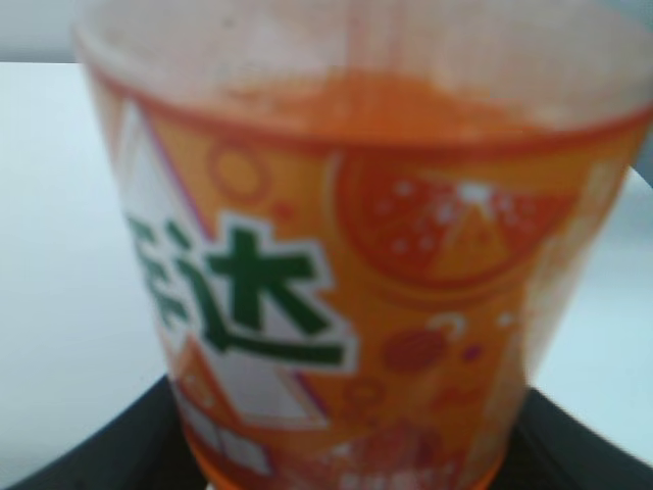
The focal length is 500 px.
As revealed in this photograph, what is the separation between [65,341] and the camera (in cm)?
19.6

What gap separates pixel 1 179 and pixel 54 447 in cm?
18.1

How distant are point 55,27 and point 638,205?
1.318ft

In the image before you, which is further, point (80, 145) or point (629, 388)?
point (80, 145)

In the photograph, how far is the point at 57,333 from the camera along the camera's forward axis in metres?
0.199

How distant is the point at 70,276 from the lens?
22.5cm

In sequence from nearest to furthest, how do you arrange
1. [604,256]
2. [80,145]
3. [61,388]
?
[61,388], [604,256], [80,145]

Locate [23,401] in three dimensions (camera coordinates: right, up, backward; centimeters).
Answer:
(-10.5, -6.0, -17.5)

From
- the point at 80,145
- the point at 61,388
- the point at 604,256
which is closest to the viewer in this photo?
the point at 61,388

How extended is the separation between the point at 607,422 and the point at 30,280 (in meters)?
0.236

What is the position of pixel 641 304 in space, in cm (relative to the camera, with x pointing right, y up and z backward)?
(13.7, -3.3, -22.1)

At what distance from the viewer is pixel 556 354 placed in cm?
19.9

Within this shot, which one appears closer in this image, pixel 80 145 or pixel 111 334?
pixel 111 334

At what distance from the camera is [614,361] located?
197 millimetres

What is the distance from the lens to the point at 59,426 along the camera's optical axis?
0.169 m

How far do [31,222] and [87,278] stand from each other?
5.7 cm

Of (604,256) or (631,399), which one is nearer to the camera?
(631,399)

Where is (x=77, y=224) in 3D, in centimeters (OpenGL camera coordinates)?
(-12.5, 0.2, -25.3)

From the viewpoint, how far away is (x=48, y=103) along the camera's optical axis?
35.8 centimetres

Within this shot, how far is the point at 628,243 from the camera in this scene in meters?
0.255

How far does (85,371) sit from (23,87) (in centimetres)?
28.2

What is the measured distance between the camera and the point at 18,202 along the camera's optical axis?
0.873 ft

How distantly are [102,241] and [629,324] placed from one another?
0.239m
